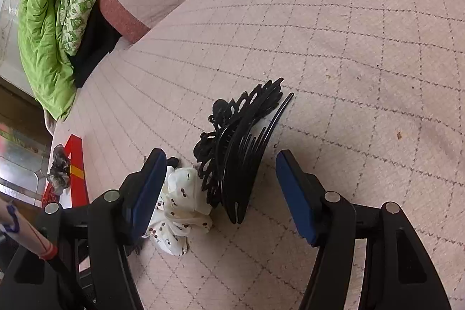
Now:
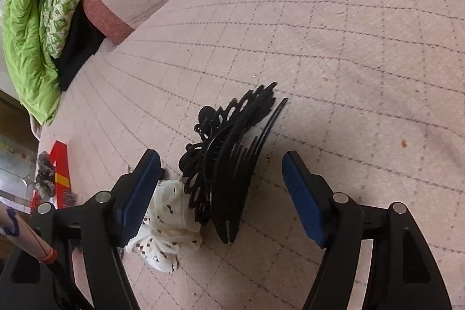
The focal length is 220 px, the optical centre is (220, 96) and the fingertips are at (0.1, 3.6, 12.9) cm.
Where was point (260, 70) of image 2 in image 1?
[270, 67]
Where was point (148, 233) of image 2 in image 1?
[161, 216]
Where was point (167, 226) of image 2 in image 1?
[180, 208]
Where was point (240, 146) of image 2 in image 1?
[249, 136]
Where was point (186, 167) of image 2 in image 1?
[200, 153]
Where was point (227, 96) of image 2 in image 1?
[239, 90]
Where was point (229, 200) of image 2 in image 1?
[238, 186]
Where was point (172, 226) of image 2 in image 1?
[185, 208]
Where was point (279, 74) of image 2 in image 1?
[287, 72]
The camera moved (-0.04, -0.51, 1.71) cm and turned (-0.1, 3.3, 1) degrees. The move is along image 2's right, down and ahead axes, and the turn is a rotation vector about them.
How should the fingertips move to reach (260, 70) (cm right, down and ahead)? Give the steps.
Match in image 1: (270, 67)
Lens distortion: small
Without the rotation = (270, 67) rotated by (0.1, -3.3, -1) degrees = (256, 66)
Disparity in x = 256 - 260 = -4 px, too small to triangulate
Depth ≈ 19.3 cm
Right of the camera = (x - centre x) · depth / focal length = (260 - 220) · 19.3 / 220 = 3.5 cm
Down from the camera = (y - centre y) · depth / focal length = (70 - 96) · 19.3 / 220 = -2.3 cm
From the fingertips = (right, down, depth) - fingertips = (3.5, -2.3, 19.3) - (0.1, 3.6, 12.9) = (3.4, -5.9, 6.4) cm
Between the fingers? no
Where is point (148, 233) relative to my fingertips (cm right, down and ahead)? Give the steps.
Match in image 1: (161, 216)
Lens distortion: too large to triangulate
Depth ≈ 14.5 cm
Right of the camera ≈ -5.9 cm
Down from the camera ≈ 11.0 cm
From the fingertips = (right, down, depth) - fingertips = (-5.9, 11.0, 14.5) - (0.1, 3.6, 12.9) = (-6.0, 7.4, 1.6) cm
Between the fingers? no
